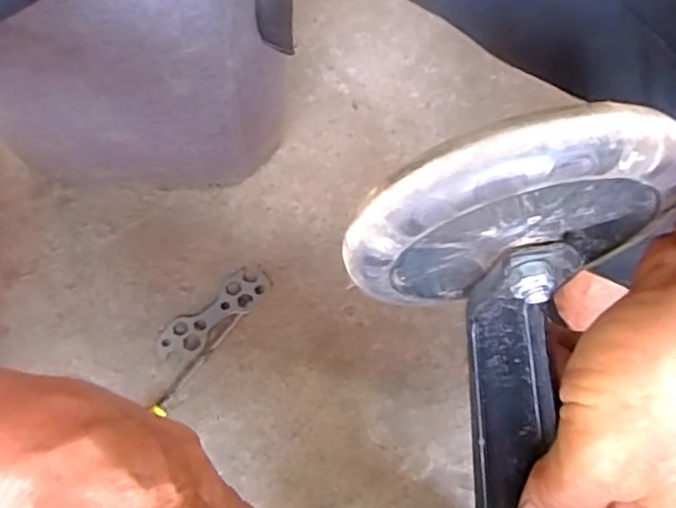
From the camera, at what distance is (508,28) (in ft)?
0.992

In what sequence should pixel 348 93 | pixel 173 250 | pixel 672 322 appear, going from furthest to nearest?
1. pixel 348 93
2. pixel 173 250
3. pixel 672 322

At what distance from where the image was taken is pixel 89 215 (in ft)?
2.149

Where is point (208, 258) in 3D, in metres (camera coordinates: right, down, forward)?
(-0.134, 0.005, 0.638)

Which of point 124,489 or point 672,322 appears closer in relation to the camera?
point 672,322

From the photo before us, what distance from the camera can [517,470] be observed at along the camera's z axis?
0.721 ft

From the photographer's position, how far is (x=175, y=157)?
58.5cm

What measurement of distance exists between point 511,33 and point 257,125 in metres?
0.338

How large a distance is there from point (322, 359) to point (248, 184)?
0.212 m

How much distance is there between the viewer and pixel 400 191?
162 millimetres

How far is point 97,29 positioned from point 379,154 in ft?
1.134

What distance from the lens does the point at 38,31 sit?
0.418 m

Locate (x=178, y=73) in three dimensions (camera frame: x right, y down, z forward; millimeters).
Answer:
(-122, -138, 473)

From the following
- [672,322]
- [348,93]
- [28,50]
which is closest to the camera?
[672,322]

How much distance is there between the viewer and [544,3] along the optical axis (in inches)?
11.06

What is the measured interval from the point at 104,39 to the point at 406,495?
1.480 ft

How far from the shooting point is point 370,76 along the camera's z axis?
72.7 cm

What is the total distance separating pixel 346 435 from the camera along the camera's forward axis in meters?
0.575

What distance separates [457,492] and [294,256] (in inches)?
10.92

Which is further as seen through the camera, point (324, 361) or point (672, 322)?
point (324, 361)

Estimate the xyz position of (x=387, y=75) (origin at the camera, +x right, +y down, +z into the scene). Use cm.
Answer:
(5.9, -21.1, 73.1)

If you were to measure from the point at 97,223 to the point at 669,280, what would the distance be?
0.595 m

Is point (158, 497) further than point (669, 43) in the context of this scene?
No
